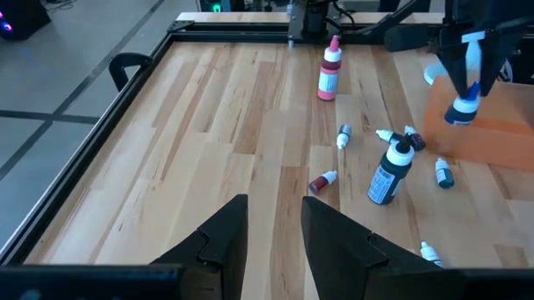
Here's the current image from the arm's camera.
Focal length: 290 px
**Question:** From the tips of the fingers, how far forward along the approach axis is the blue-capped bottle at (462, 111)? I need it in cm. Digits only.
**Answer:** 27.4

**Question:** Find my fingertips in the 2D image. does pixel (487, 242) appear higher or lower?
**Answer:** Lower

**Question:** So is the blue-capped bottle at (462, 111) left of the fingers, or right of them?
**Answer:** right

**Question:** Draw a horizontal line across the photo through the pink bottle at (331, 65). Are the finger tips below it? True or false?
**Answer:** True

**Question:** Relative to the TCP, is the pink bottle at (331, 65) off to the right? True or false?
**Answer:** True

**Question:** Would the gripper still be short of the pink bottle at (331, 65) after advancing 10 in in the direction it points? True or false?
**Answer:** True

